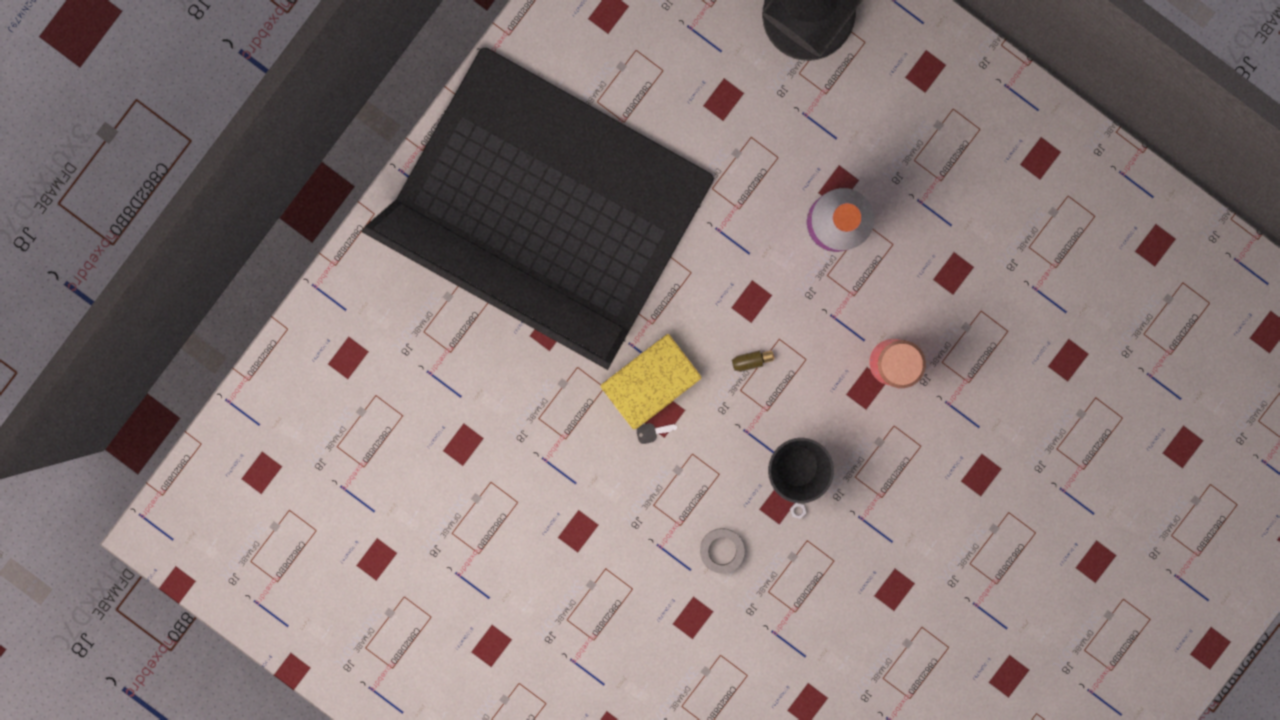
- distance from camera to the bottle at pixel (840,220): 3.44 m
- depth of the sponge at pixel (650,381): 3.61 m
- the laptop at pixel (543,207) distance from viewpoint: 3.63 m
- lens-to-point at (841,192) distance: 3.49 m
- direct distance the point at (1108,237)–the sponge at pixel (650,381): 0.55 m
- camera range to the plug at pixel (751,360): 3.63 m
- the point at (640,153) camera range: 3.63 m
- the point at (1108,237) camera depth: 3.64 m
